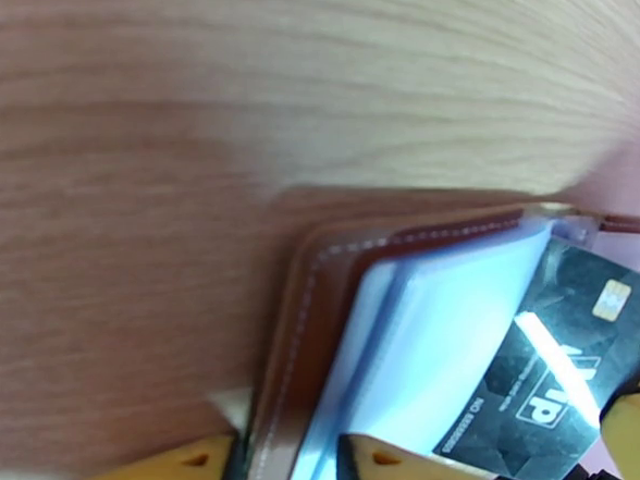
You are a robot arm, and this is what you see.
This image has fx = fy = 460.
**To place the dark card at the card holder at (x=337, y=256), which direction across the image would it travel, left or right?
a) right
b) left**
b

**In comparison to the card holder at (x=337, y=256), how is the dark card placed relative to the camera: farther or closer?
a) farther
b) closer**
a

